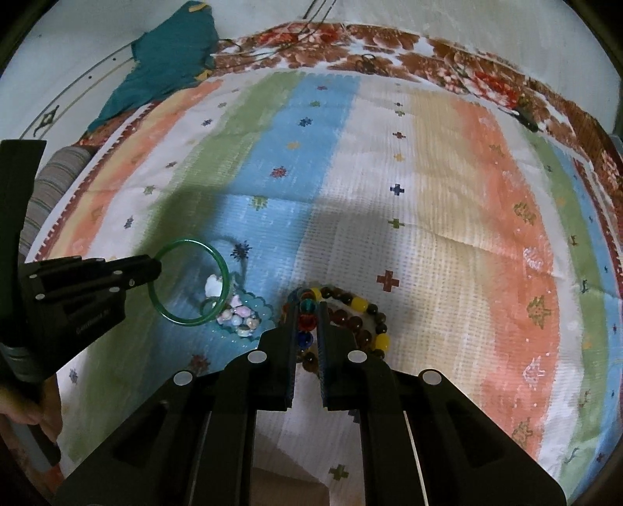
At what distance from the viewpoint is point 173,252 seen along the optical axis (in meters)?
0.236

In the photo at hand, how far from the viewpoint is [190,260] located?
230 millimetres

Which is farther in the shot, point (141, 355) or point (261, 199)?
point (261, 199)

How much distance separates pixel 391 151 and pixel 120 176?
0.465 meters

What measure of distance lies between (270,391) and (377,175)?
0.836ft

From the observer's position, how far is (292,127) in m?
0.323

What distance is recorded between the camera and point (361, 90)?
14.63 inches

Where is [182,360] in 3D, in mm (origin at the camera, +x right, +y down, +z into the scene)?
(-118, 97, 182)

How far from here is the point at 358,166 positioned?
10.62 inches

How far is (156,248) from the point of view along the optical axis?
0.238m

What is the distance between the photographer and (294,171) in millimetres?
275

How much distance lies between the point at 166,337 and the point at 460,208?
1.108 feet

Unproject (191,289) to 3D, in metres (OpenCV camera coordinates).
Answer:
(-0.118, 0.034, 0.215)

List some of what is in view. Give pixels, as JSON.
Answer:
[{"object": "bead bracelets", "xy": [352, 315]}]

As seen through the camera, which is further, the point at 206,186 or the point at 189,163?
the point at 189,163

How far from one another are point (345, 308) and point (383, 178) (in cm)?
15.8

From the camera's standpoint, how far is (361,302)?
191 mm

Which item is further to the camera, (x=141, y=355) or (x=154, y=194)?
(x=154, y=194)
